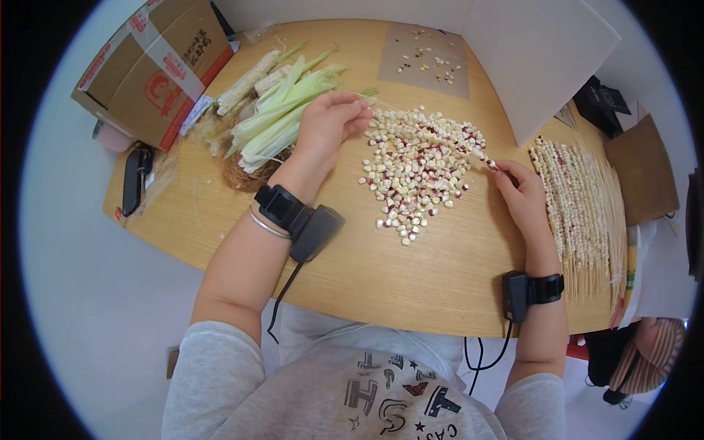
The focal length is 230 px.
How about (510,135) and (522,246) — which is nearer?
(522,246)

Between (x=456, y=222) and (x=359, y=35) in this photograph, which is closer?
(x=456, y=222)

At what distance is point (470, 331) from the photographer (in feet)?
0.851

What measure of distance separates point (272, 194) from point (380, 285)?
168 mm

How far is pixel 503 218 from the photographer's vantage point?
0.938 feet

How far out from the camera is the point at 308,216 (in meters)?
0.246

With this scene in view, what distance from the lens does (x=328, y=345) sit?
0.343 meters

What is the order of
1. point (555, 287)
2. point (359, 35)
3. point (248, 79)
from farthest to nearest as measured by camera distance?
1. point (359, 35)
2. point (248, 79)
3. point (555, 287)

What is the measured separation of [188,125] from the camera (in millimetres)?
312

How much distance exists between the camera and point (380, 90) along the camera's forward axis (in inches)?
12.72

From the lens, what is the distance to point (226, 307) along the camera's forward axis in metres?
0.211

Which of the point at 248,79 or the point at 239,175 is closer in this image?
the point at 239,175

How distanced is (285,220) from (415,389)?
0.837 ft

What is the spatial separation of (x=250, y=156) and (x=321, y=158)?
0.109 m

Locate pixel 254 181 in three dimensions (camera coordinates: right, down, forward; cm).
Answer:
(-15.1, -6.1, 28.8)

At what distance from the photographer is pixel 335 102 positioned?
27.0 centimetres

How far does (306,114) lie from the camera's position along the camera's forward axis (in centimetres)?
24.4

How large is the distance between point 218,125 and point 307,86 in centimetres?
17.0

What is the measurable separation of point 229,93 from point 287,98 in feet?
0.466

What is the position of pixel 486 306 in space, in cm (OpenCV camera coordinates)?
(17.4, 11.3, 26.6)

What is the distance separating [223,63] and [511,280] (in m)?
0.674

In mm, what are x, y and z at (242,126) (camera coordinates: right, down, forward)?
(-154, -127, 242)

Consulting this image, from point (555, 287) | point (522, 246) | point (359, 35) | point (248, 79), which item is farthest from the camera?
point (359, 35)
